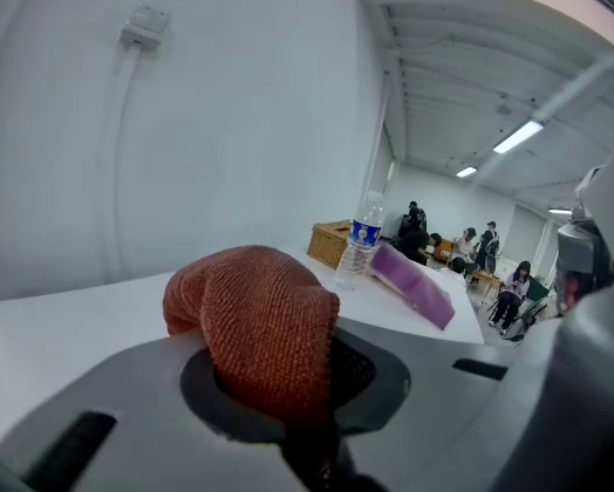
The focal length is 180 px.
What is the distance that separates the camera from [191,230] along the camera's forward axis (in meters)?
0.40

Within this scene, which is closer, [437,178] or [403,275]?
[403,275]

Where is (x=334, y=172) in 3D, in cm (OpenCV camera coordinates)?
(17.3, -44.2, 101.4)

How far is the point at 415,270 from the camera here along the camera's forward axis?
41.8 cm

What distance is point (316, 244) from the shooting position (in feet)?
1.76

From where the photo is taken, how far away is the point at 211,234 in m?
0.46

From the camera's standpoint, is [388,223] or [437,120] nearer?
[437,120]

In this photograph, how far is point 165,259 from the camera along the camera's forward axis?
0.36m

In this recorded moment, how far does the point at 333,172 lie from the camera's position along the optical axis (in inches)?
39.26

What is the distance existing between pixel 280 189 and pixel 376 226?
0.42m

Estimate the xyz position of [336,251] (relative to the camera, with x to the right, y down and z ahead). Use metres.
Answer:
(0.084, 0.015, 0.498)

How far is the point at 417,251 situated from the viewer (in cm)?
275.7

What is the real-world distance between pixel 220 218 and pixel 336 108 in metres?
0.82

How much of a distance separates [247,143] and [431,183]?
16.719 ft

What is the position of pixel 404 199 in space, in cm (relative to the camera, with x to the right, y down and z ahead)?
(263.3, -118.3, 435.6)

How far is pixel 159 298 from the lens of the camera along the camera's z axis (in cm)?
23.3

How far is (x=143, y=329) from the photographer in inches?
6.84

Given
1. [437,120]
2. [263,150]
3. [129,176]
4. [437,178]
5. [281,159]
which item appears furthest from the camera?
[437,178]

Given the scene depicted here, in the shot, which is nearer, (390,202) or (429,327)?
(429,327)

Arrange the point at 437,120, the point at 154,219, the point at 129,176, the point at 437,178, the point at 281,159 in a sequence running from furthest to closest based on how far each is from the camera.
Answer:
1. the point at 437,178
2. the point at 437,120
3. the point at 281,159
4. the point at 154,219
5. the point at 129,176

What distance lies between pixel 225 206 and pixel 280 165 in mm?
263

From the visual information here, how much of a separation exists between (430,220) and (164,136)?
211.10 inches

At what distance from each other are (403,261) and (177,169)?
58.8 cm
